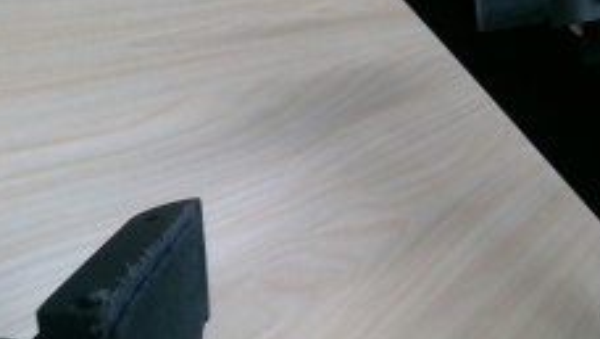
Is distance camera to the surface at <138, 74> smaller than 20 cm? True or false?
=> False.
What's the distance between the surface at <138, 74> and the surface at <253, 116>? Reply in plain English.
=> The estimated distance from the surface at <253, 116> to the surface at <138, 74> is 7.4 cm.
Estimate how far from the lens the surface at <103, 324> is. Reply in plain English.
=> The photo places the surface at <103, 324> at a depth of 6.5 cm.
